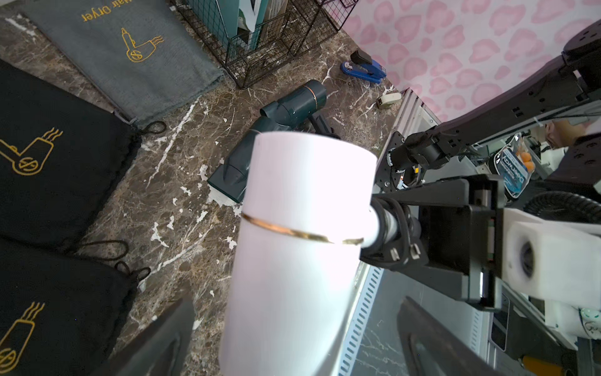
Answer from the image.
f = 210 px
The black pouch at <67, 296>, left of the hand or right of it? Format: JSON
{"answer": "left"}
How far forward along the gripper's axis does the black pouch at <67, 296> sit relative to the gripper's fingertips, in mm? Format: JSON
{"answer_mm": 127}
